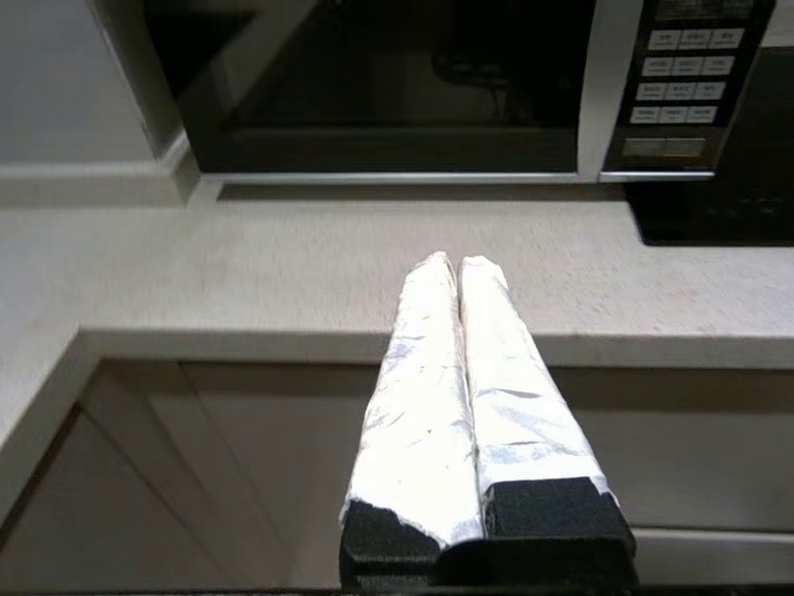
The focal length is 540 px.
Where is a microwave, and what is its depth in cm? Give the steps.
Position in the image: (337, 92)
Endpoints: (171, 91), (742, 91)
Span in pixels = 742 - 171 = 571 px
Actual span: about 49.1 cm
Depth = focal length * actual span / span in pixels = 540 * 49.1 / 571 = 46.4 cm
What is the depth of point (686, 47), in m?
0.41
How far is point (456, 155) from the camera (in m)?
0.50
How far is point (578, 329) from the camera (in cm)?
40.5
